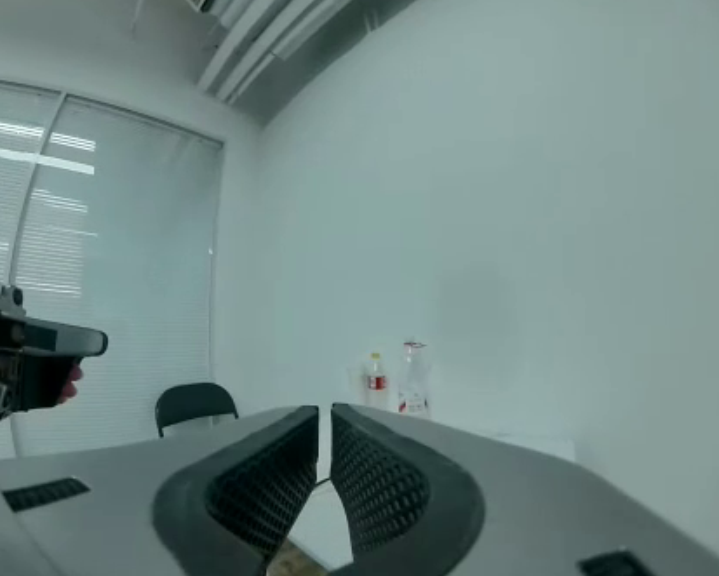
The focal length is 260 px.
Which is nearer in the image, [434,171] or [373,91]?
[434,171]

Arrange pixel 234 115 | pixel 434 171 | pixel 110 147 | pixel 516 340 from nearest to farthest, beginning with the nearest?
1. pixel 516 340
2. pixel 434 171
3. pixel 110 147
4. pixel 234 115

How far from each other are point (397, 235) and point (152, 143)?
154.7cm

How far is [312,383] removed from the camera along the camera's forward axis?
1152mm

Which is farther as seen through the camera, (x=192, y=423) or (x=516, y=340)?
(x=192, y=423)

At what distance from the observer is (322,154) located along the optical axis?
1251 mm

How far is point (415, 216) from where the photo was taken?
89.9 centimetres

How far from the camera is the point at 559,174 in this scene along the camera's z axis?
609 millimetres

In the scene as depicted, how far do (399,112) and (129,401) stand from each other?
1875 millimetres

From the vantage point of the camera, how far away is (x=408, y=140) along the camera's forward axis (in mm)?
932

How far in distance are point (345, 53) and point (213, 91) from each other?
100.7 cm

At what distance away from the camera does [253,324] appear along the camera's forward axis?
151.7 centimetres

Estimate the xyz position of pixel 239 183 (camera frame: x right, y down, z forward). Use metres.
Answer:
(-0.802, -0.707, 1.581)

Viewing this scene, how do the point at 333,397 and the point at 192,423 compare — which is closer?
the point at 333,397

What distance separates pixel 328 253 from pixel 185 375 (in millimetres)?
1049

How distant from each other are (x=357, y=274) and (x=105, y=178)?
4.773 feet

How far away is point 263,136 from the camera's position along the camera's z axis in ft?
5.611

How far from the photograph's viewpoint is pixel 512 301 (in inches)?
27.04

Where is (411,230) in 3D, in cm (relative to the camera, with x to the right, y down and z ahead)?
(18.5, -20.0, 90.6)

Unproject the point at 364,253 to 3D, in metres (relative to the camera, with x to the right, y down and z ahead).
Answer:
(0.022, -0.137, 1.030)

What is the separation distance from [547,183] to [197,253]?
5.427ft

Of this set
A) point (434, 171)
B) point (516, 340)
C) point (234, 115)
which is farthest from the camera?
point (234, 115)

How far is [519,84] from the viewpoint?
0.660 metres
